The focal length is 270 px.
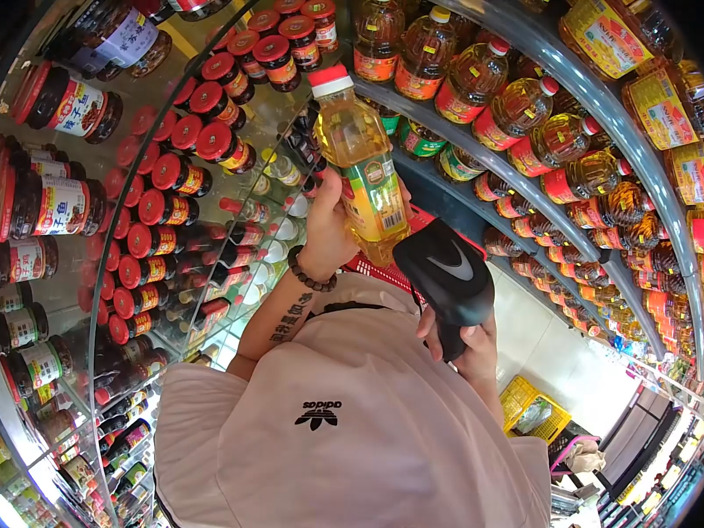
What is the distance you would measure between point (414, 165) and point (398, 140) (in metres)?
0.116

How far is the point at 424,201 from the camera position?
1481mm

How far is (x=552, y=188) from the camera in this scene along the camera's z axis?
0.526 metres

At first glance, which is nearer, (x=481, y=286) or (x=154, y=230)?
(x=481, y=286)

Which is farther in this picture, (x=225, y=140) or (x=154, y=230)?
(x=154, y=230)

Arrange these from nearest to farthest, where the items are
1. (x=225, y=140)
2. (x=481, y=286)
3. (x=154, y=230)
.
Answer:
(x=481, y=286), (x=225, y=140), (x=154, y=230)

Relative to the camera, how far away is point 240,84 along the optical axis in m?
0.421

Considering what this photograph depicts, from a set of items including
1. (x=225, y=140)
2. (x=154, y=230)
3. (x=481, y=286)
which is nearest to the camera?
(x=481, y=286)

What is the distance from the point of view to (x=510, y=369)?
5.632ft

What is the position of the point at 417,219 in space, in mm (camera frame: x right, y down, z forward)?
(245, -166, 980)

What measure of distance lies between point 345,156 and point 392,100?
539mm

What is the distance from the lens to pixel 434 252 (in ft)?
0.722

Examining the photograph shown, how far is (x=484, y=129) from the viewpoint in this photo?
508 mm

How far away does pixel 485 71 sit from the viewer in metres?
0.346

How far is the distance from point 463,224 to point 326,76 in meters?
1.413

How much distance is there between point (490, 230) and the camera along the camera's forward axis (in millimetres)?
1257

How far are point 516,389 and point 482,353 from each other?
6.371 ft

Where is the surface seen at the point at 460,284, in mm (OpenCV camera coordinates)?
(91, 17, 213)

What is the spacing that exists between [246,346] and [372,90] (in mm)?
658

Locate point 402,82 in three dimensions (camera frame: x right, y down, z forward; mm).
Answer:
(120, -417, 512)

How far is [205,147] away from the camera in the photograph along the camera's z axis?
0.365 m

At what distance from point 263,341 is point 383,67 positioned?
2.016 feet
